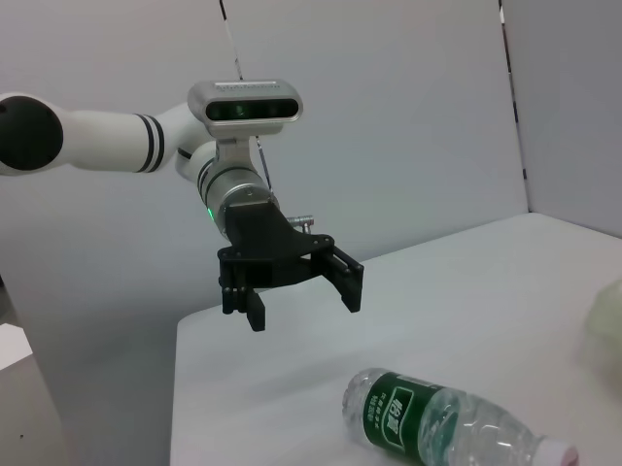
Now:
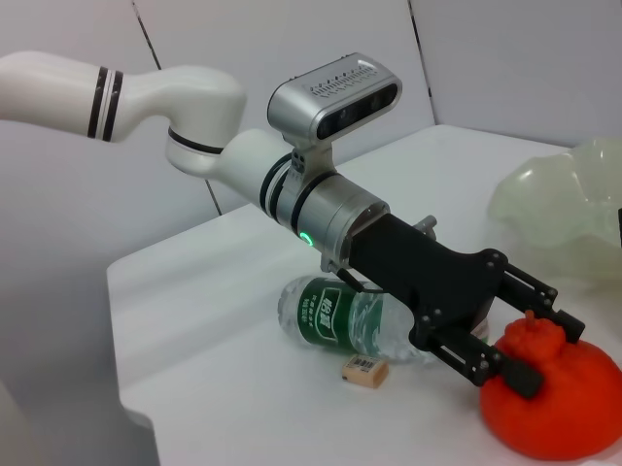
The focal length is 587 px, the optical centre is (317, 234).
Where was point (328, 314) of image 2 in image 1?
[397, 417]
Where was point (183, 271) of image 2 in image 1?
[250, 336]
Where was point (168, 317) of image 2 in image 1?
[230, 386]
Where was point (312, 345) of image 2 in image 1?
[375, 446]
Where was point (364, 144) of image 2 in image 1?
[450, 223]
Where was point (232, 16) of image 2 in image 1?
[330, 89]
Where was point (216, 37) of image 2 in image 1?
[312, 107]
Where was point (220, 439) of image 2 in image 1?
out of view
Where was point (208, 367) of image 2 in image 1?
[263, 450]
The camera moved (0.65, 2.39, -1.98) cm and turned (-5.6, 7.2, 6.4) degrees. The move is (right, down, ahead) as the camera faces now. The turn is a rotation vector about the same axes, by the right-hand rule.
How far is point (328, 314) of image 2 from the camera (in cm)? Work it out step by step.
Match in image 1: (397, 417)
Lens distortion: small
Without the rotation = (397, 417) rotated by (5.6, -7.2, -6.4) degrees = (338, 349)
Parallax in y = 349 − 314 = 35 px
Pixels from centre = 349 − 234 = 115 px
Depth = (focal length × move down − pixels from centre × move ahead) ÷ parallax = (587 × 2.39 − 115 × (-1.98)) ÷ 35 = (1402.93 − (-227.7)) ÷ 35 = 1630.63 ÷ 35 = 46.6 cm
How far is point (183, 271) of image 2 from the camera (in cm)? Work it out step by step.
Match in image 1: (250, 336)
Lens distortion: small
Without the rotation = (250, 336) rotated by (5.6, -7.2, -6.4) degrees = (184, 290)
Parallax in y = 290 − 271 = 19 px
Pixels from centre = 290 − 234 = 56 px
Depth = (focal length × move down − pixels from centre × move ahead) ÷ parallax = (587 × 2.39 − 56 × (-1.98)) ÷ 19 = (1402.93 − (-110.88)) ÷ 19 = 1513.81 ÷ 19 = 79.7 cm
